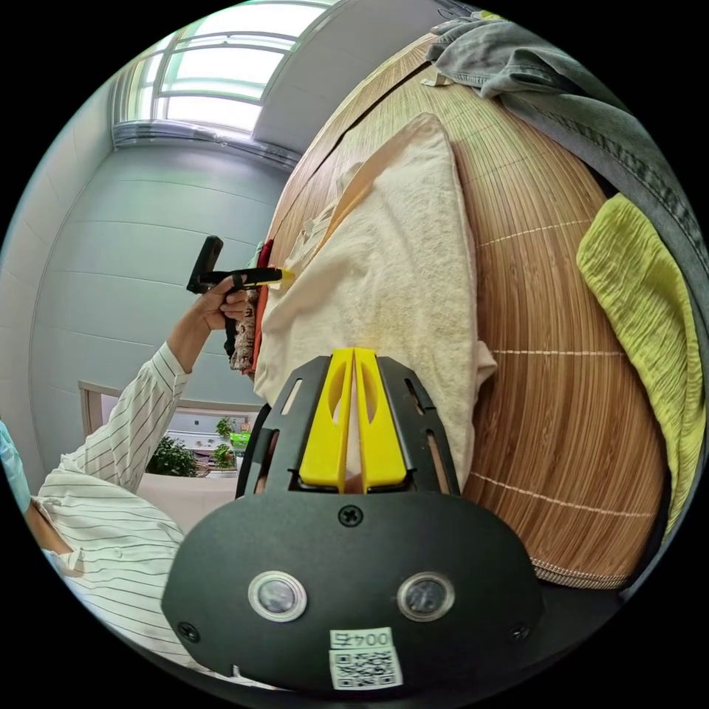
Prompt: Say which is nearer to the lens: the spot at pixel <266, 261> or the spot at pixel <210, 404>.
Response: the spot at pixel <266, 261>

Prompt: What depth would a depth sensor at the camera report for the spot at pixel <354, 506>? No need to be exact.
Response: approx. 5 centimeters

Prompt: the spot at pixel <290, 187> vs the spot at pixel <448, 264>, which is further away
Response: the spot at pixel <290, 187>

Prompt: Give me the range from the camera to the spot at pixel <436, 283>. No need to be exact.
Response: approx. 12 centimeters

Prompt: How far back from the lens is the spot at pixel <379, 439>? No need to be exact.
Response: approx. 7 centimeters

